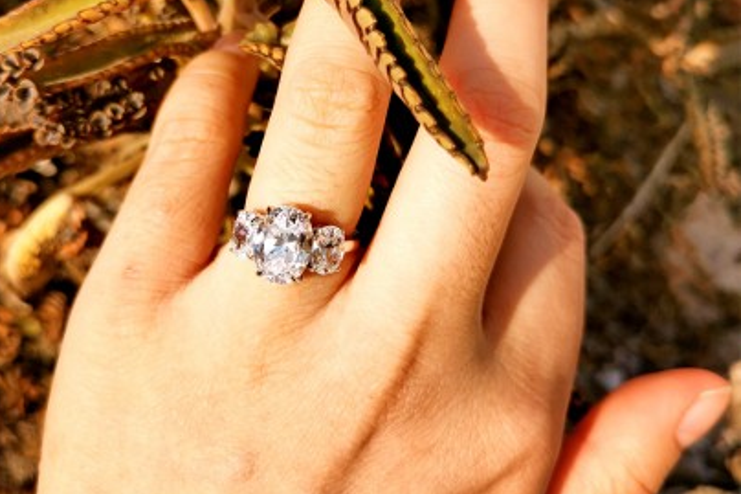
what is distance of the oval white gemstone at x=283, y=245 to the camera
That's 26 centimeters.
Depth reading at the ring at x=288, y=243?
I'd estimate 26 centimeters.
Range to point x=184, y=314?
28 centimeters, roughly.
Check: point x=446, y=421 nearer than 10 centimeters to camera?
nope
Roughly how far is the ring at x=288, y=243 from point x=342, y=144 in the actual scene?
Best guess: 2 centimeters.
